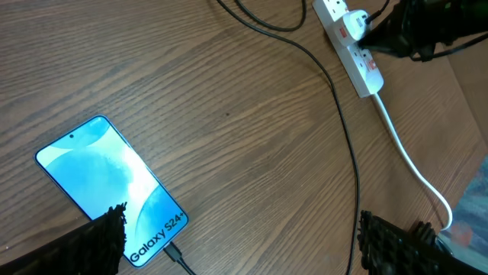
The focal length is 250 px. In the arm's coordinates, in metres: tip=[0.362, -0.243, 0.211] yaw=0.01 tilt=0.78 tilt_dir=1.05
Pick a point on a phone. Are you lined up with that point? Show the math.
Phone: pixel (90, 161)
Where the gripper would land if lowered vertically: (159, 199)
Offset right in the picture ≈ -0.072 m
Offset up in the picture ≈ 0.039 m
Picture right, in the arm's axes = (cos(yaw), sin(yaw)) = (cos(0.01), sin(0.01)) = (1.000, 0.010)
Picture up, in the arm's axes = (-sin(yaw), cos(yaw)) = (-0.010, 1.000)
Move = offset right * picture right + offset up * picture up = -0.072 * (1.000, 0.010) + 0.039 * (-0.010, 1.000) = (-0.072, 0.038) m
Goal = tip + move = (0.362, -0.243) + (-0.072, 0.038) = (0.290, -0.205) m
Distance to move = sqrt((-0.072)^2 + 0.038^2) = 0.081 m
Lined up (within 0.02 m)? 0.081 >= 0.02, so no
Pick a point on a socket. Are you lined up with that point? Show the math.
Socket: pixel (361, 76)
Where the gripper would land if lowered vertically: (159, 199)
Offset right in the picture ≈ 0.336 m
Offset up in the picture ≈ 0.215 m
Picture right, in the arm's axes = (cos(yaw), sin(yaw)) = (cos(0.01), sin(0.01)) = (1.000, 0.010)
Picture up, in the arm's axes = (-sin(yaw), cos(yaw)) = (-0.010, 1.000)
Move = offset right * picture right + offset up * picture up = 0.336 * (1.000, 0.010) + 0.215 * (-0.010, 1.000) = (0.334, 0.218) m
Goal = tip + move = (0.362, -0.243) + (0.334, 0.218) = (0.696, -0.025) m
Distance to move = sqrt(0.334^2 + 0.218^2) = 0.399 m
Lined up (within 0.02 m)? 0.399 >= 0.02, so no
